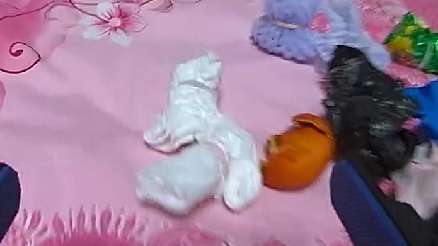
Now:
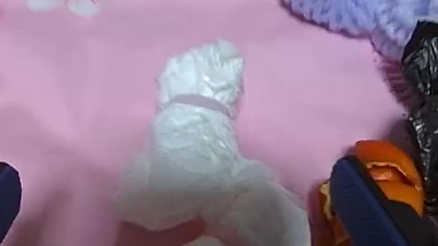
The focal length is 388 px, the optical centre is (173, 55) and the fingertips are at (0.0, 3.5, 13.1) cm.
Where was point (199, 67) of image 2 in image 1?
[196, 66]
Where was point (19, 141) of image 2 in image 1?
[80, 113]
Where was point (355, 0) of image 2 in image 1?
[300, 37]
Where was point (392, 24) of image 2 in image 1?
[326, 52]
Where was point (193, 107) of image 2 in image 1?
[191, 86]
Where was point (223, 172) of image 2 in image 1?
[207, 119]
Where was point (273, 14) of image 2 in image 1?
[246, 48]
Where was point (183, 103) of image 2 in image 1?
[186, 84]
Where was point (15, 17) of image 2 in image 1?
[74, 42]
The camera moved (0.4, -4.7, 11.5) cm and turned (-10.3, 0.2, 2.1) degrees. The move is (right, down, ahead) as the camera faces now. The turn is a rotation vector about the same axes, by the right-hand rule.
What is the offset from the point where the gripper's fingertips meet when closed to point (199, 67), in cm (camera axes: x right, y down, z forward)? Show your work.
Same point in image 1: (196, 66)
Lens distortion: small
With the camera's turn undone = (196, 66) rotated by (10.3, -0.2, -2.1) degrees = (194, -5)
Shift in y = -5 − 67 = -72 px
Pixels from centre = -5 − 55 = -60 px
Depth = (focal length × move down − pixels from centre × move ahead) / shift = (388 × (-4.7) − (-60) × 11.5) / (-72) = (-1823.6 − (-690)) / (-72) = -1133.6 / (-72) = 15.7 cm
Right of the camera = (x − centre x) × depth / focal length = (199 − 173) × 15.7 / 388 = 1.1 cm
Down from the camera = (y − centre y) × depth / focal length = (67 − 55) × 15.7 / 388 = 0.5 cm
From the fingertips = (right, down, depth) − fingertips = (1.1, 0.5, 15.7) − (0.0, 3.5, 13.1) = (1.1, -3.0, 2.6) cm
If I closed now, would that point be between the fingertips? no
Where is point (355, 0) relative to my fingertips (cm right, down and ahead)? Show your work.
Same point in image 1: (300, 37)
Lens distortion: too large to triangulate
Depth ≈ 20.4 cm
Right of the camera ≈ 10.5 cm
Down from the camera ≈ -3.1 cm
From the fingertips = (right, down, depth) − fingertips = (10.5, -3.1, 20.4) − (0.0, 3.5, 13.1) = (10.5, -6.6, 7.3) cm
If I closed now, would that point be between the fingertips? no
